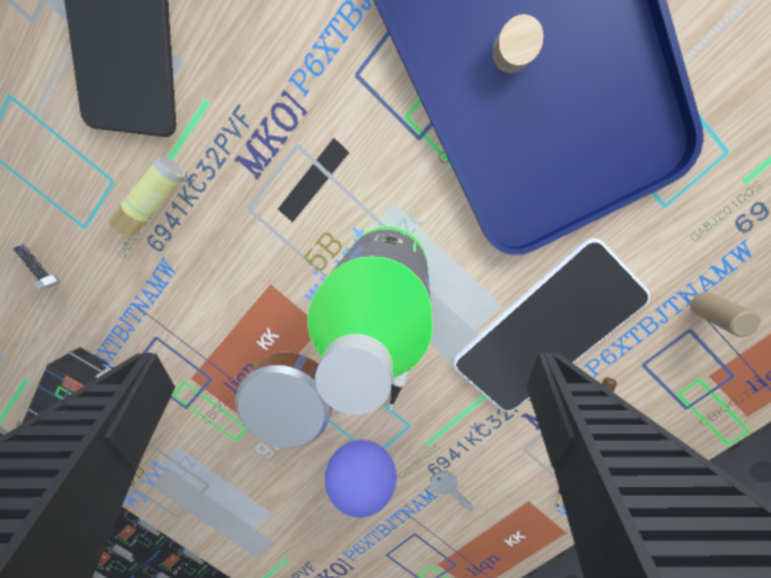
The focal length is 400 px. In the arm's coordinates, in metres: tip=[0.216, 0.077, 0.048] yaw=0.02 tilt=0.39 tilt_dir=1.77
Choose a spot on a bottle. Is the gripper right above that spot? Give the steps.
Bottle: at (373, 312)
Where the gripper would land: (380, 278)
Gap right in the picture ~ -0.001 m
Gap up in the picture ~ -0.010 m
Picture right, in the arm's axes = (cos(yaw), sin(yaw)) = (cos(0.02), sin(0.02)) = (1.000, 0.020)
Picture up, in the arm's axes = (-sin(yaw), cos(yaw)) = (-0.020, 1.000)
Move = gap right * picture right + gap up * picture up = -0.001 * (1.000, 0.020) + (-0.010) * (-0.020, 1.000) = (-0.001, -0.010) m
Goal = tip + move = (0.216, 0.077) + (-0.001, -0.010) = (0.215, 0.067) m
Length of the move = sqrt((-0.001)**2 + (-0.010)**2) = 0.010 m
Lined up (within 0.02 m)? 0.010 < 0.02, so yes
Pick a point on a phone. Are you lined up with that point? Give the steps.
Phone: at (552, 322)
Where the gripper would land: (380, 278)
Gap right in the picture ~ 0.132 m
Gap up in the picture ~ -0.073 m
Picture right, in the arm's axes = (cos(yaw), sin(yaw)) = (cos(0.02), sin(0.02)) = (1.000, 0.020)
Picture up, in the arm's axes = (-sin(yaw), cos(yaw)) = (-0.020, 1.000)
Move = gap right * picture right + gap up * picture up = 0.132 * (1.000, 0.020) + (-0.073) * (-0.020, 1.000) = (0.133, -0.070) m
Goal = tip + move = (0.216, 0.077) + (0.133, -0.070) = (0.349, 0.007) m
Length of the move = sqrt(0.133**2 + (-0.070)**2) = 0.150 m
Lined up (within 0.02 m)? 0.150 >= 0.02, so no
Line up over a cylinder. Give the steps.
Cylinder: at (517, 44)
Where the gripper would land: (380, 278)
Gap right in the picture ~ 0.078 m
Gap up in the picture ~ 0.123 m
Picture right, in the arm's axes = (cos(yaw), sin(yaw)) = (cos(0.02), sin(0.02)) = (1.000, 0.020)
Picture up, in the arm's axes = (-sin(yaw), cos(yaw)) = (-0.020, 1.000)
Move = gap right * picture right + gap up * picture up = 0.078 * (1.000, 0.020) + 0.123 * (-0.020, 1.000) = (0.076, 0.125) m
Goal = tip + move = (0.216, 0.077) + (0.076, 0.125) = (0.292, 0.202) m
Length of the move = sqrt(0.076**2 + 0.125**2) = 0.146 m
Lined up to begin with (within 0.02 m)? 0.146 >= 0.02, so no
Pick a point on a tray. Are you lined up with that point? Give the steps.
Tray: at (556, 110)
Where the gripper would land: (380, 278)
Gap right in the picture ~ 0.115 m
Gap up in the picture ~ 0.089 m
Picture right, in the arm's axes = (cos(yaw), sin(yaw)) = (cos(0.02), sin(0.02)) = (1.000, 0.020)
Picture up, in the arm's axes = (-sin(yaw), cos(yaw)) = (-0.020, 1.000)
Move = gap right * picture right + gap up * picture up = 0.115 * (1.000, 0.020) + 0.089 * (-0.020, 1.000) = (0.113, 0.091) m
Goal = tip + move = (0.216, 0.077) + (0.113, 0.091) = (0.329, 0.168) m
Length of the move = sqrt(0.113**2 + 0.091**2) = 0.145 m
Lined up (within 0.02 m)? 0.145 >= 0.02, so no
